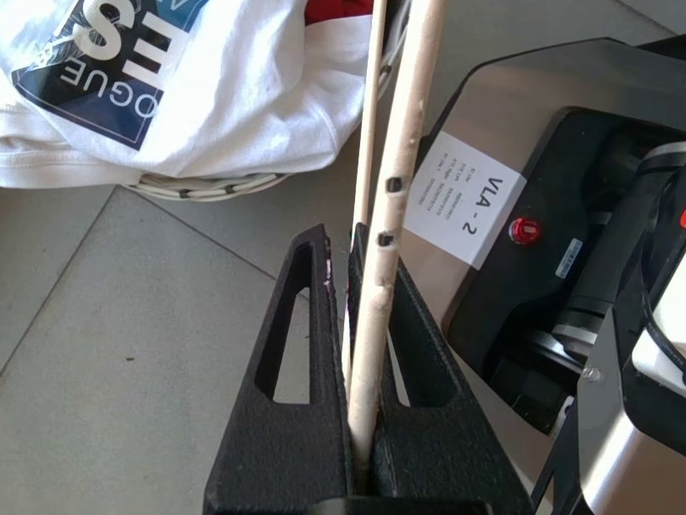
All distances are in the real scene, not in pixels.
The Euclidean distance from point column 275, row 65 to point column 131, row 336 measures 50.2 centimeters.
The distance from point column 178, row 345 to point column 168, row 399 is 7.6 centimeters.
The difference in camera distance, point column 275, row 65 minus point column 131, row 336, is -36.4 centimeters.
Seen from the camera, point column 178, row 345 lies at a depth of 74.0 centimeters.
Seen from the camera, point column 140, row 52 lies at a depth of 37.5 centimeters.
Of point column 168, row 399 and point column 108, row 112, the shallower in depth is point column 108, row 112.
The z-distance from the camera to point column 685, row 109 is 55.6 centimeters.
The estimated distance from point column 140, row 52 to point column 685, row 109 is 50.1 centimeters.
